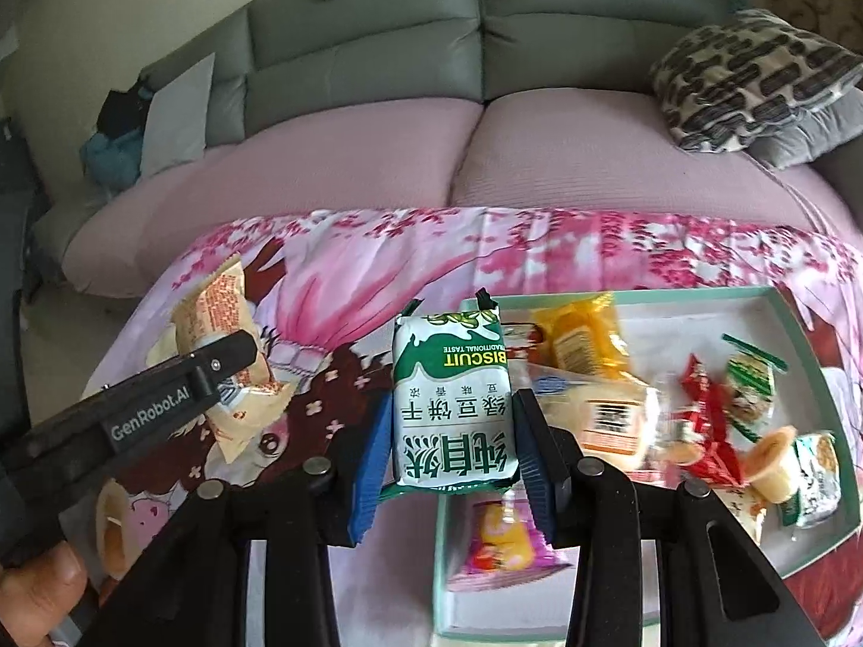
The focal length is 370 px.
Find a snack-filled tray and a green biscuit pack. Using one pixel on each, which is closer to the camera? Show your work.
Snack-filled tray: at (696, 332), depth ~ 25.2 cm
Green biscuit pack: at (452, 405), depth ~ 11.1 cm
Depths: 11.1 < 25.2
Closer to the camera: green biscuit pack
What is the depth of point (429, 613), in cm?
15.3
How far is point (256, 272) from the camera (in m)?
0.379
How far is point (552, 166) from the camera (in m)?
0.471
